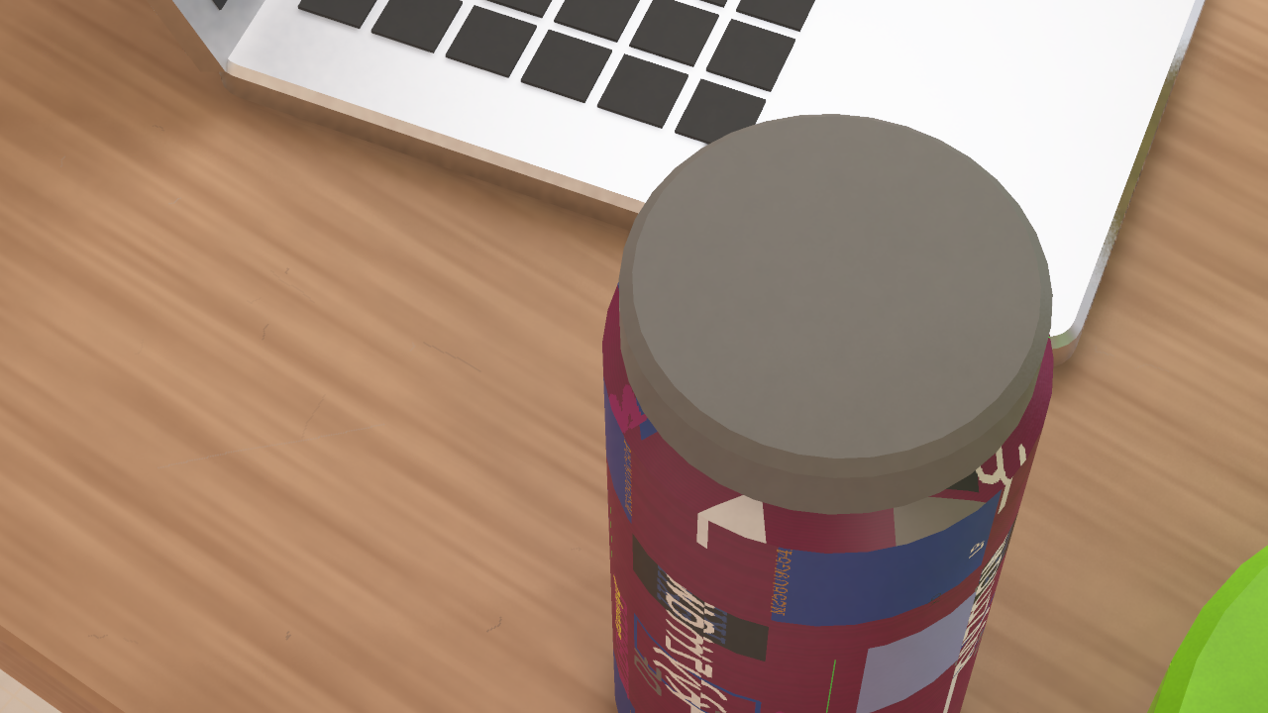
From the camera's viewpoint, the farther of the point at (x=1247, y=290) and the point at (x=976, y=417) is the point at (x=1247, y=290).
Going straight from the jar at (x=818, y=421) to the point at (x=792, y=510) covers 0.7 inches.
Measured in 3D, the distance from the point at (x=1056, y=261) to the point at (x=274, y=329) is 6.8 inches.
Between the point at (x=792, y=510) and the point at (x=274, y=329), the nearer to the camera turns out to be the point at (x=792, y=510).
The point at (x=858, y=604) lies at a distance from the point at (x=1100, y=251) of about 7.1 inches.
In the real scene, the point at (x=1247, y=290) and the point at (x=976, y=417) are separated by 8.3 inches, point to point.
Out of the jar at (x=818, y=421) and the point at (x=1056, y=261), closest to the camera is the jar at (x=818, y=421).
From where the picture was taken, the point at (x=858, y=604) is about 13.9 inches away.
